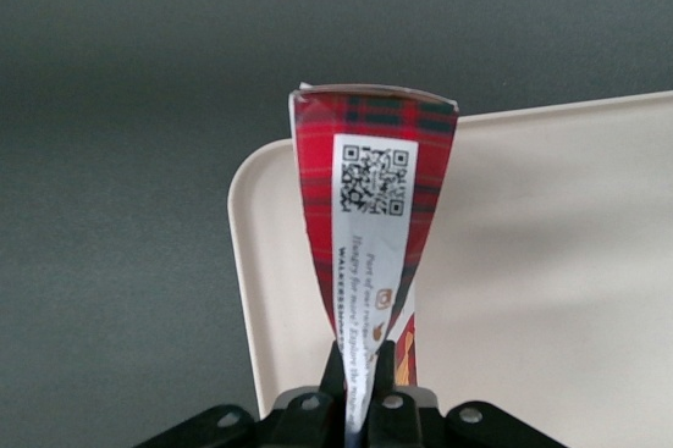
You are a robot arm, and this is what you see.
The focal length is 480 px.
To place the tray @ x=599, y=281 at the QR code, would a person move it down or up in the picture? up
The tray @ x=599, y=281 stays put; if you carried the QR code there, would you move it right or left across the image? right
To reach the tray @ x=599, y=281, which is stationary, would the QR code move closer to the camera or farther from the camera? farther
